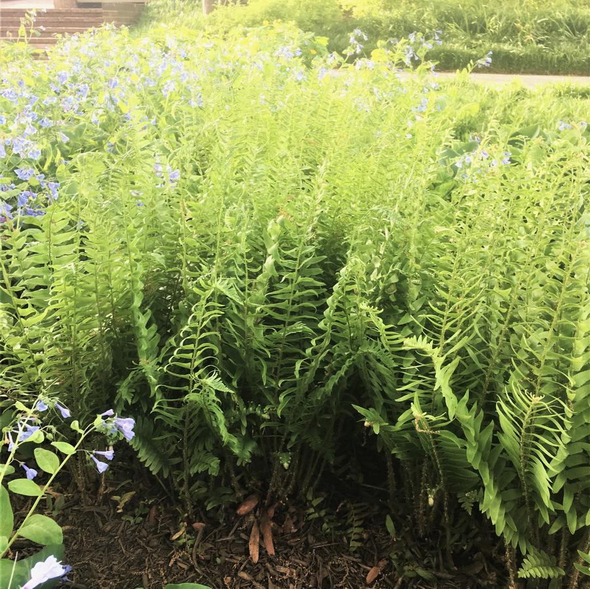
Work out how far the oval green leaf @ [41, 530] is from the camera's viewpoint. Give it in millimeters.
1115 millimeters

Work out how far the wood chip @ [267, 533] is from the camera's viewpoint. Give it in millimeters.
1365 millimeters

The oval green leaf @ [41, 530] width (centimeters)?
3.5 centimeters

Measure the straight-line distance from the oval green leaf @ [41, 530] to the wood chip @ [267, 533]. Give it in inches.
14.9 inches

